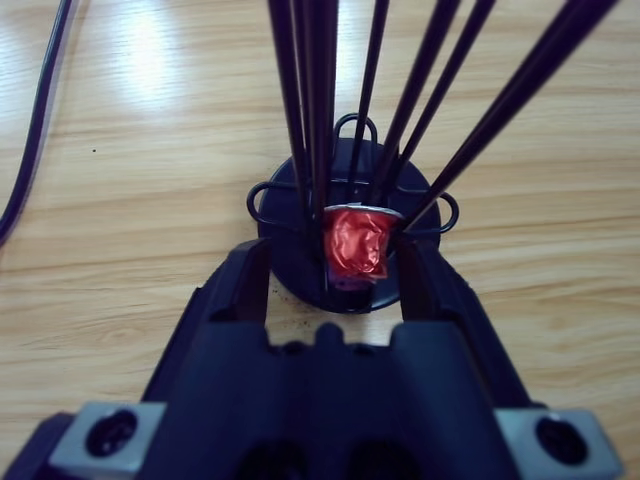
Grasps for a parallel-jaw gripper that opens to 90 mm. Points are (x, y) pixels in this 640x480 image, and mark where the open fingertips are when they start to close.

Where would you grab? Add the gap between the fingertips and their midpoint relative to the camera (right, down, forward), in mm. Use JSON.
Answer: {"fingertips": [[402, 95], [458, 123]], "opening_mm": 28, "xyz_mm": [46, -65, 134]}

